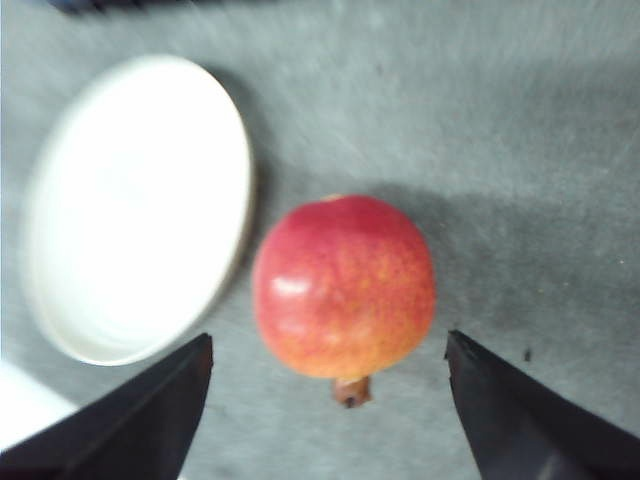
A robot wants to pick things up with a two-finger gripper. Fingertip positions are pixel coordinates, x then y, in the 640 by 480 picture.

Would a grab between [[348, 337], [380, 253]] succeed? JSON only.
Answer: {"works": false, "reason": "too_narrow"}

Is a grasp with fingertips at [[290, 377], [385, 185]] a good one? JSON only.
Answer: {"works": true}

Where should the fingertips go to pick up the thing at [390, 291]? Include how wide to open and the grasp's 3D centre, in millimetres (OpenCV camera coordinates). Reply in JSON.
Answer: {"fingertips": [[325, 396], [367, 181]], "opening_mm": 90, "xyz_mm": [7, 20, 187]}

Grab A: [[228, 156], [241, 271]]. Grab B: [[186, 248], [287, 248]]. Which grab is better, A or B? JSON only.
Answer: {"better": "B", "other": "too_narrow"}

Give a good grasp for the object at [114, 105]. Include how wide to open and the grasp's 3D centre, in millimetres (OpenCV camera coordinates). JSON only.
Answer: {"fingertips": [[197, 214], [275, 193]], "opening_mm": 59, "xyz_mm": [-58, -21, 276]}

